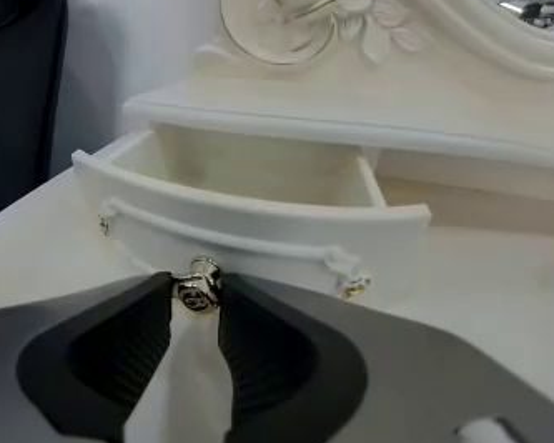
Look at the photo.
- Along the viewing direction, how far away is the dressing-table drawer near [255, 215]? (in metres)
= 0.107
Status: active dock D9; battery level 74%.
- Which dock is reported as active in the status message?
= The active dock is reported as D9.
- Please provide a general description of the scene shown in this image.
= The image shows a white piece of furniture with a small, curved-front drawer that stands open and appears empty. A gripper with dark fingertips reaches in from the bottom of the view and is closed around the knob on the drawer. Carved floral decoration and part of a framed mirror are visible above, and a dark object stands at the left edge.
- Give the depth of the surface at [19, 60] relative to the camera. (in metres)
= 0.197
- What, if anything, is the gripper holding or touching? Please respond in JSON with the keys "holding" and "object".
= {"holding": true, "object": "shiny metallic drawer knob"}
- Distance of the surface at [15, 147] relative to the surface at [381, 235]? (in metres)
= 0.476
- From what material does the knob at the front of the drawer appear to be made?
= Shiny, silver-coloured metal
